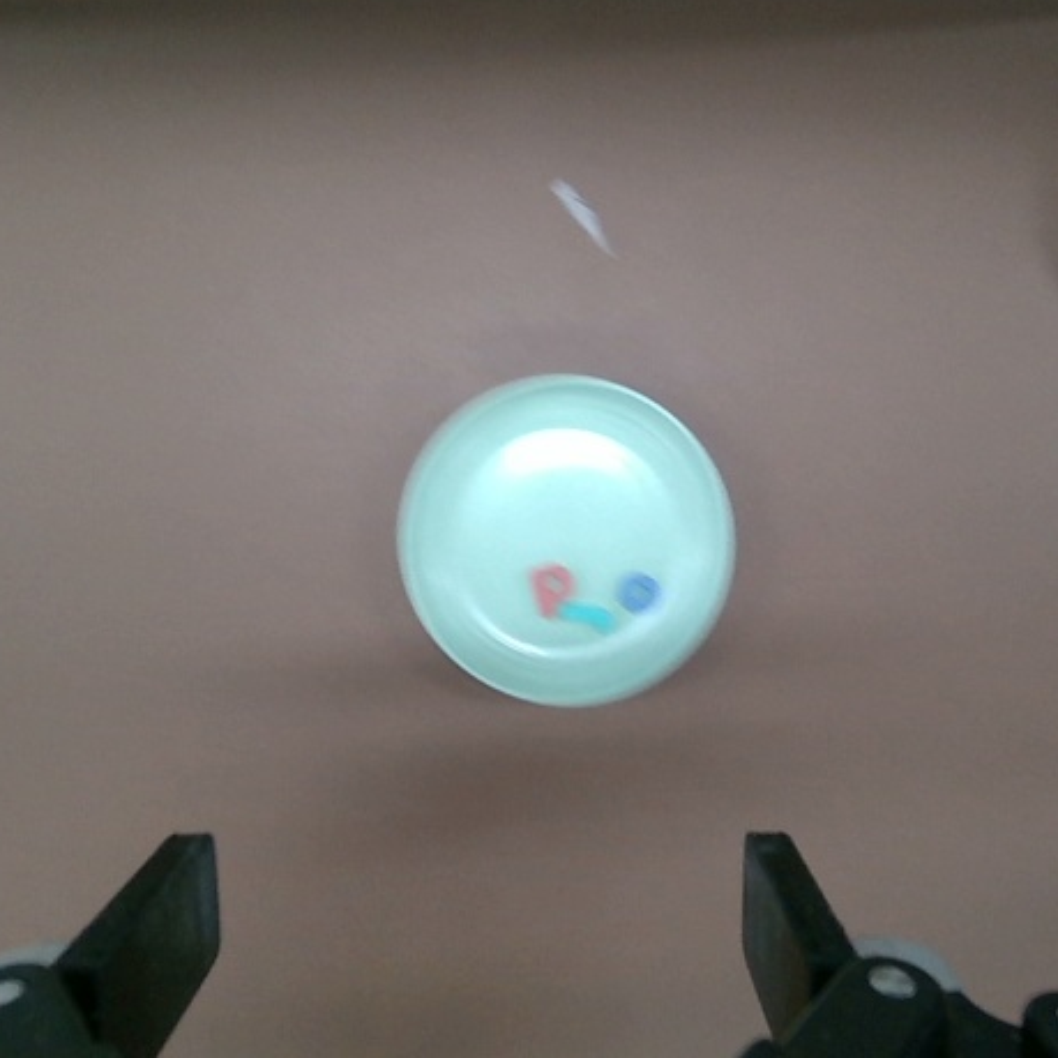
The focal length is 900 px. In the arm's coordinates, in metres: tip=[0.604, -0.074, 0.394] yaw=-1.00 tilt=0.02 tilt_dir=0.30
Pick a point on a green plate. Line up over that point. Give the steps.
Green plate: pixel (565, 515)
Spot straight below the gripper: (520, 572)
Offset right in the picture ≈ 0.029 m
Offset up in the picture ≈ 0.035 m
Picture right, in the arm's axes = (cos(yaw), sin(yaw)) = (cos(-1.00), sin(-1.00)) = (0.540, -0.841)
Picture up, in the arm's axes = (-sin(yaw), cos(yaw)) = (0.841, 0.540)
Move = offset right × picture right + offset up × picture up = 0.029 × (0.540, -0.841) + 0.035 × (0.841, 0.540) = (0.045, -0.005) m
Goal = tip + move = (0.604, -0.074) + (0.045, -0.005) = (0.649, -0.079) m
Length of the move = √(0.045² + (-0.005)²) = 0.045 m
Lined up to begin with (within 0.02 m)? 0.045 ≥ 0.02, so no
